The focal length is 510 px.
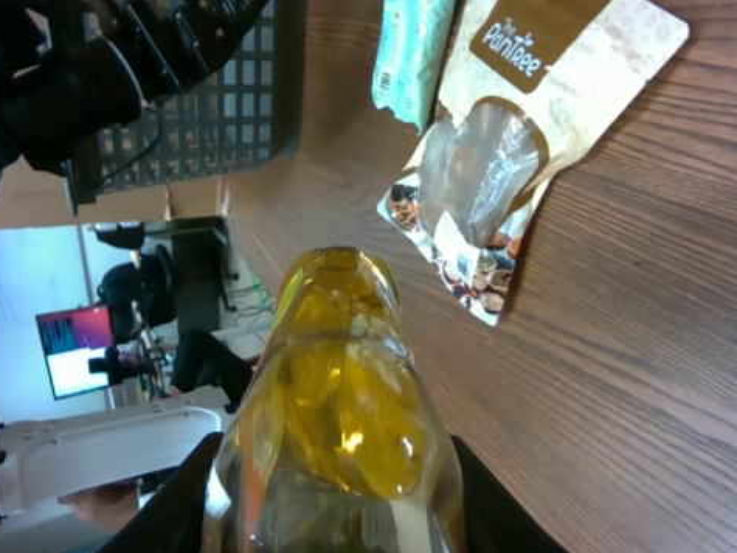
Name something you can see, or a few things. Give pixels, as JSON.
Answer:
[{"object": "bottle", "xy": [332, 418]}]

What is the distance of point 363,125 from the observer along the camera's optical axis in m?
0.520

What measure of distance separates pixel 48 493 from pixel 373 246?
0.372m

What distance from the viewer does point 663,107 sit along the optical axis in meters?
0.266

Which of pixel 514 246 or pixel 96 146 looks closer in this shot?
pixel 514 246

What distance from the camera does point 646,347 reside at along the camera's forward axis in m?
0.293

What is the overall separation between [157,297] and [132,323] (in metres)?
1.264

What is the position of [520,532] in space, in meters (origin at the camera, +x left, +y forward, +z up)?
(-0.018, 0.061, -0.031)

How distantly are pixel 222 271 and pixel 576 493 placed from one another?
4.294 meters

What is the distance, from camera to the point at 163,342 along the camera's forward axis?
2831mm

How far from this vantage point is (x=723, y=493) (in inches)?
10.52

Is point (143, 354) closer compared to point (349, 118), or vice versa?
point (349, 118)

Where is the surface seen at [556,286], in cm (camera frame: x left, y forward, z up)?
(-12.5, 34.0, -0.7)

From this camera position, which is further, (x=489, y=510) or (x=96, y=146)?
(x=96, y=146)

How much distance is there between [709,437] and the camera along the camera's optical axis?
269 millimetres

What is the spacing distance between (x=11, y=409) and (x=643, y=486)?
5043 millimetres

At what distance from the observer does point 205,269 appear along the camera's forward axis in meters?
4.460

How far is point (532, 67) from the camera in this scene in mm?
287
